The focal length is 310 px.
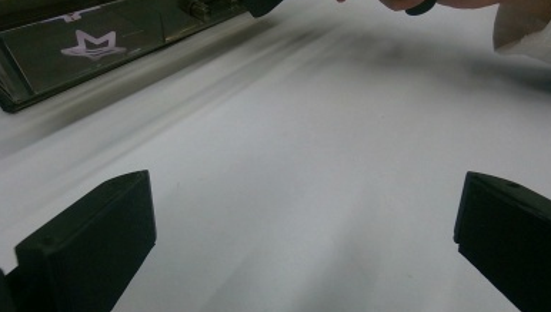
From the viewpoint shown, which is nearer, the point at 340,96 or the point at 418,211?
the point at 418,211

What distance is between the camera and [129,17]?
0.680ft

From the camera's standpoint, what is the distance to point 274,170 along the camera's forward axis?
0.178m

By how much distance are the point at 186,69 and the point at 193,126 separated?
2.44 inches

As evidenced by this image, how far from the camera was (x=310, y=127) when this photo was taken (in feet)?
0.672

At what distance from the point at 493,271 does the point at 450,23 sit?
34.4cm

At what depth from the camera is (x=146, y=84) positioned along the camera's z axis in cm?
21.5

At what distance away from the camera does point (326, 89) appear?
0.234m

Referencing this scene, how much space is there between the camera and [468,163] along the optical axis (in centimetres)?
19.9

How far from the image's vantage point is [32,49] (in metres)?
0.173

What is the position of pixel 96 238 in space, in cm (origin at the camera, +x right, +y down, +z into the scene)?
(-3.6, 1.7, 6.2)

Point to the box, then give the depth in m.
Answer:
(82, 47), 0.195 m

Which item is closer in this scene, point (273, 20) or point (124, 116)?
point (124, 116)

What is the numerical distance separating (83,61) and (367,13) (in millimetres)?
275

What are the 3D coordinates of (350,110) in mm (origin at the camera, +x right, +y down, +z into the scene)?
(53, -32, 221)

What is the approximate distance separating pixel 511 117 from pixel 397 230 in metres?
0.157

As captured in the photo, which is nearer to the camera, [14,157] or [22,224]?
[22,224]

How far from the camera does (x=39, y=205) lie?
0.148 meters
